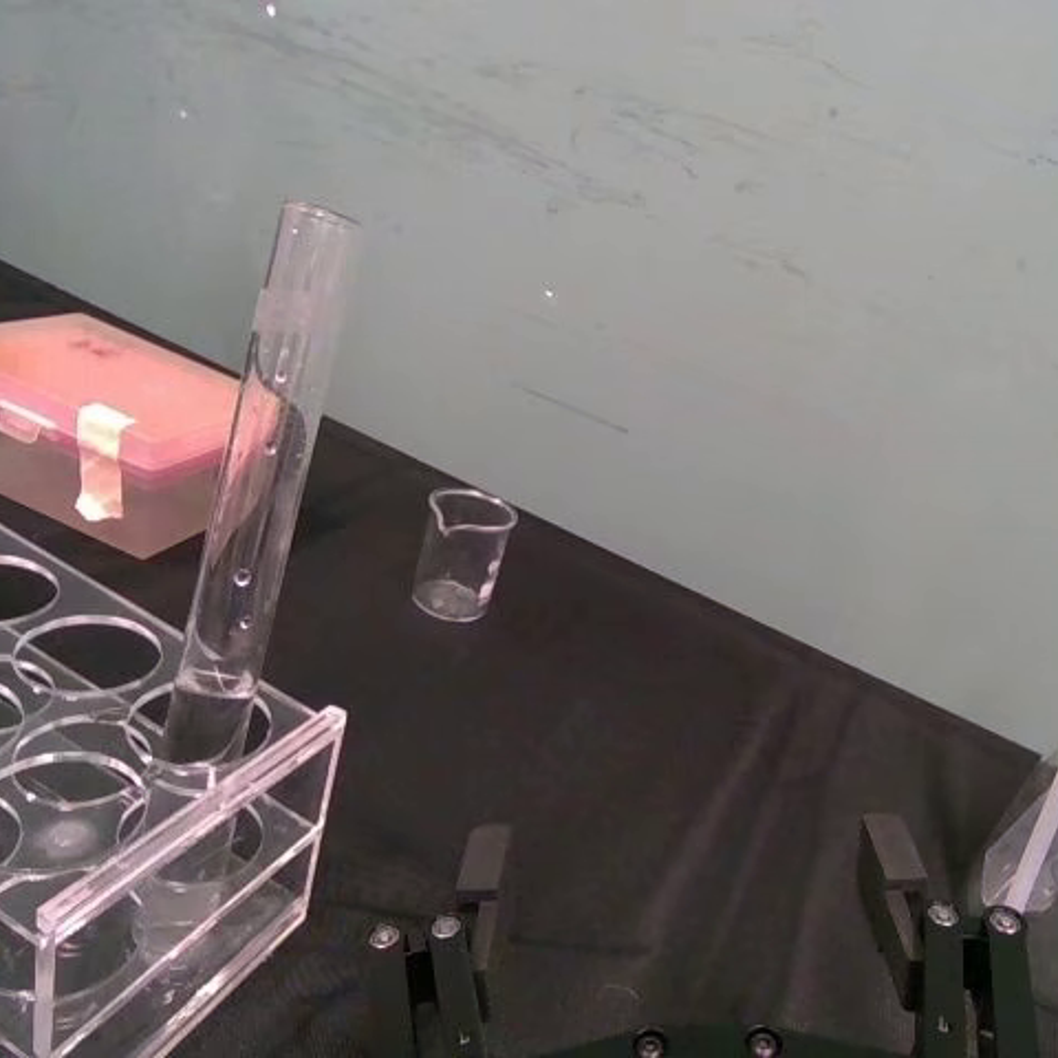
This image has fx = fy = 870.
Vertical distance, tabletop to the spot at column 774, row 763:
0.0 inches
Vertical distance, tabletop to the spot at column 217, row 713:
3.4 inches
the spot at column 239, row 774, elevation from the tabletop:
3.0 inches
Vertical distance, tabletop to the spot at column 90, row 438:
1.9 inches
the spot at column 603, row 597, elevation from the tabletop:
0.0 inches
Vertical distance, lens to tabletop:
9.1 inches
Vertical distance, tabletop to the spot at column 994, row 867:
0.9 inches
